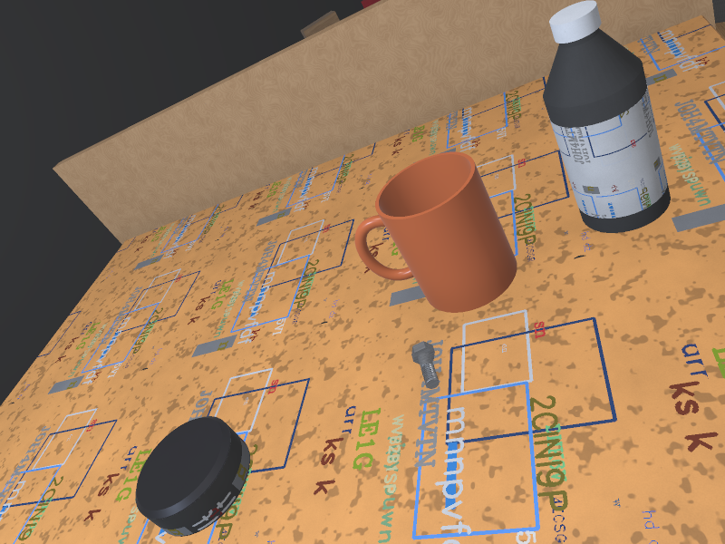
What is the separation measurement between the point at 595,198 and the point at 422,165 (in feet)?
0.443

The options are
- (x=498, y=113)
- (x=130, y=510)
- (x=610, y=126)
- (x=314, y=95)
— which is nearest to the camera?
(x=610, y=126)

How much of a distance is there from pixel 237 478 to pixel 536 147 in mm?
425

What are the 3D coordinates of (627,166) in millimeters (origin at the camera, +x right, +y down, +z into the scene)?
(188, -75, 403)

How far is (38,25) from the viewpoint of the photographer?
84.42 inches

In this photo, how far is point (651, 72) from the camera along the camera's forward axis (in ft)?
1.940

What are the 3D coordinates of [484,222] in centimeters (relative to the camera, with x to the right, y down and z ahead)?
(9.0, -3.7, 42.1)

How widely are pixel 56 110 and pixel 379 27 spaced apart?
6.507 feet

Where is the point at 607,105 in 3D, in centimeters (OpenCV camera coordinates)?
(16.2, -11.0, 37.7)

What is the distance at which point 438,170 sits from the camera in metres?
0.465

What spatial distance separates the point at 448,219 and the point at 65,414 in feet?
1.632

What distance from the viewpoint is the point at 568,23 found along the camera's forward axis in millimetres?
364

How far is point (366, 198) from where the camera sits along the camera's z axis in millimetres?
683

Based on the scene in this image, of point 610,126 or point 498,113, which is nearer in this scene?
point 610,126

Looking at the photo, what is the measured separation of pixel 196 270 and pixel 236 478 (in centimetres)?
39.5

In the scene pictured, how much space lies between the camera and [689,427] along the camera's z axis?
0.307 metres

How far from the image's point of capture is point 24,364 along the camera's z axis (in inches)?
89.61

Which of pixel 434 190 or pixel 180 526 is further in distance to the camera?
pixel 434 190

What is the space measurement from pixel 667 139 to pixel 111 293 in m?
0.738

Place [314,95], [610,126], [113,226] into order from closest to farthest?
[610,126] < [314,95] < [113,226]

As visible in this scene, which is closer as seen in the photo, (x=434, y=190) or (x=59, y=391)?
(x=434, y=190)

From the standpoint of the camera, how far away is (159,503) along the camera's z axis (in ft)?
1.329

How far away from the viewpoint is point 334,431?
42.7 centimetres
